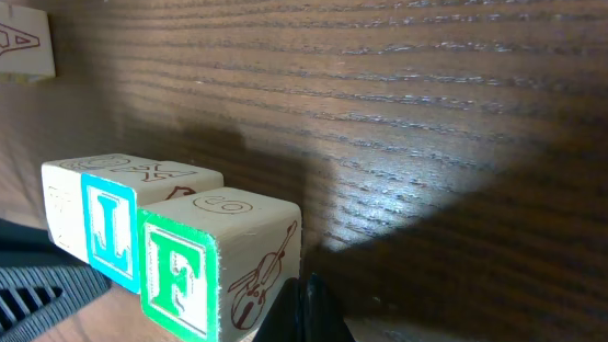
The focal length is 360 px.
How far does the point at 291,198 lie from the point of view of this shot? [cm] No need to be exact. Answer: 10 centimetres
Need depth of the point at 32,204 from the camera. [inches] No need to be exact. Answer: 8 inches
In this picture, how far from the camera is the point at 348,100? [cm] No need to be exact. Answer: 8 centimetres
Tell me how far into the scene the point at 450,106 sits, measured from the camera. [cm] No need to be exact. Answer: 7 centimetres
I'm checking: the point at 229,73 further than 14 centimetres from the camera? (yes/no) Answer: no
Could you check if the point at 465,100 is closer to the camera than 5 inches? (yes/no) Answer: yes
